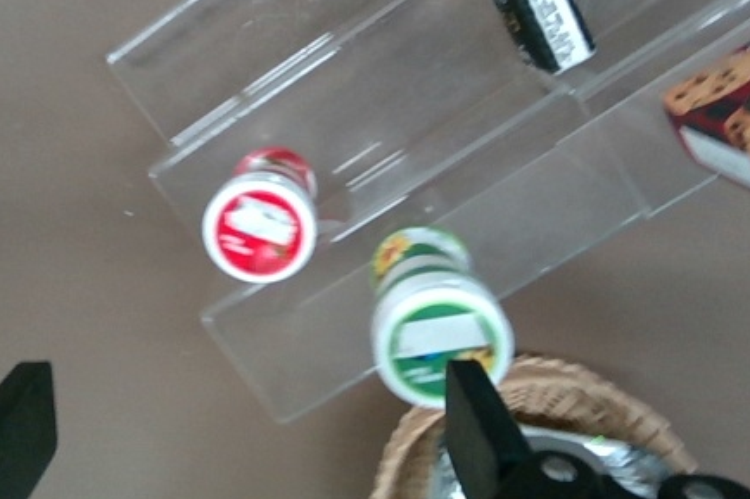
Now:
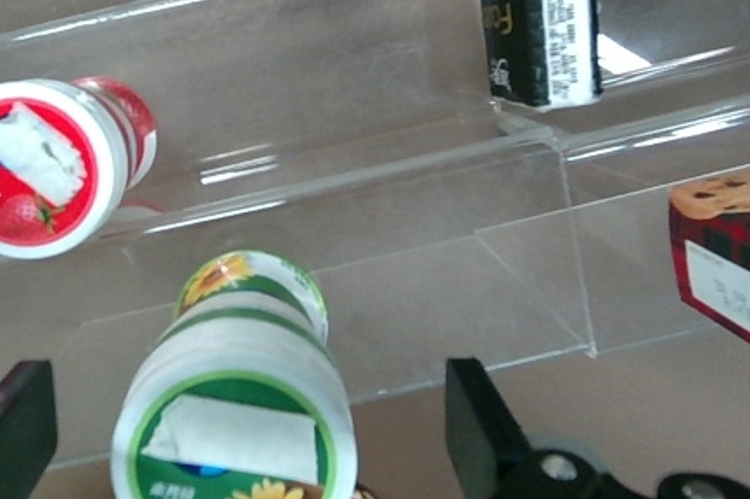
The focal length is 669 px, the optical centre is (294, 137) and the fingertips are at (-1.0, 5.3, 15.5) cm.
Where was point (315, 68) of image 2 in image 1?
[398, 88]
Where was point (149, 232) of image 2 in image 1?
[336, 239]
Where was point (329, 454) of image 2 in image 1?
[490, 329]
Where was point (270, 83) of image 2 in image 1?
[372, 109]
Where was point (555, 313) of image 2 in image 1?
[614, 199]
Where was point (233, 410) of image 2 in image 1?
[431, 323]
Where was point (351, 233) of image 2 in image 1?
[463, 196]
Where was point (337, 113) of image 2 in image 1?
[425, 112]
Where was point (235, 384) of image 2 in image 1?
[427, 309]
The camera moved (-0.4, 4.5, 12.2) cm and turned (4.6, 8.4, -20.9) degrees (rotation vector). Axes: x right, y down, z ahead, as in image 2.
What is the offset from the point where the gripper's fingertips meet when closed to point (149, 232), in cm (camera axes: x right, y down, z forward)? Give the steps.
Same point in image 1: (336, 239)
Lens distortion: small
With the camera's turn undone = (336, 239) rotated by (-4.6, -8.4, 20.9) degrees = (190, 285)
Disparity in y = 285 - 232 = 53 px
Pixels from centre = 285 - 137 = 148 px
Depth = (focal length · move down - pixels from centre · move ahead) / disparity = (669 · 4.5 - 148 · 12.2) / 53 = (3010.5 - 1805.6) / 53 = 1204.9 / 53 = 22.7 cm
Right of the camera = (x - centre x) · depth / focal length = (149 - 294) · 22.7 / 669 = -4.9 cm
Down from the camera = (y - centre y) · depth / focal length = (232 - 137) · 22.7 / 669 = 3.2 cm
Offset = (right, down, depth) - fingertips = (-4.9, 3.2, 22.7) - (-1.0, 5.3, 15.5) = (-3.9, -2.1, 7.2) cm
Is that point where the fingertips would close? no
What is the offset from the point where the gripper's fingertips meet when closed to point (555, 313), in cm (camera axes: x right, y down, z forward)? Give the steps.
Same point in image 1: (614, 199)
Lens distortion: small
With the camera's turn undone = (614, 199) rotated by (-4.6, -8.4, 20.9) degrees = (457, 337)
Disparity in x = 457 - 555 = -98 px
Pixels from centre = 457 - 294 = 163 px
Depth = (focal length · move right - pixels from centre · move ahead) / disparity = (669 · (-0.4) - 163 · 12.2) / (-98) = (-267.6 - 1988.6) / (-98) = -2256.2 / (-98) = 23.0 cm
Right of the camera = (x - centre x) · depth / focal length = (555 - 294) · 23.0 / 669 = 9.0 cm
Down from the camera = (y - centre y) · depth / focal length = (313 - 137) · 23.0 / 669 = 6.1 cm
Offset = (right, down, depth) - fingertips = (9.0, 6.1, 23.0) - (-1.0, 5.3, 15.5) = (10.0, 0.8, 7.5) cm
Is that point where the fingertips would close? no
